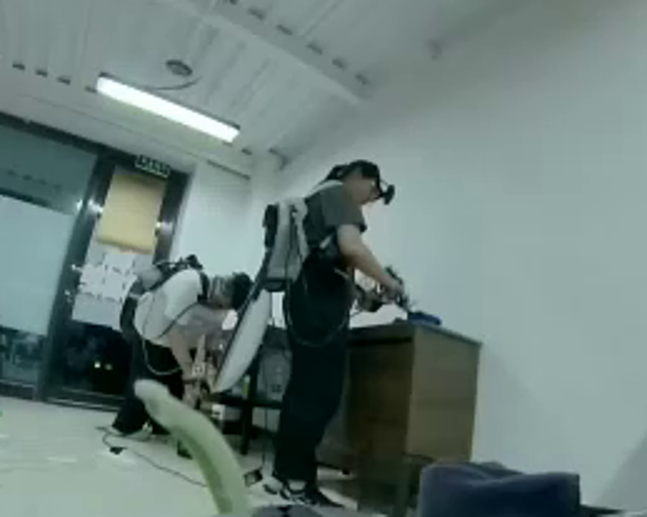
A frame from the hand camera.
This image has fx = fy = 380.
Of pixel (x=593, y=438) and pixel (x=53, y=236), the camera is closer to pixel (x=593, y=438).
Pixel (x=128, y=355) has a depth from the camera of 10.1 feet.
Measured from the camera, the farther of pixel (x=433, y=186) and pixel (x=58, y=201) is pixel (x=58, y=201).
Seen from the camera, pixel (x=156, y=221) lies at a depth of 11.7 feet.
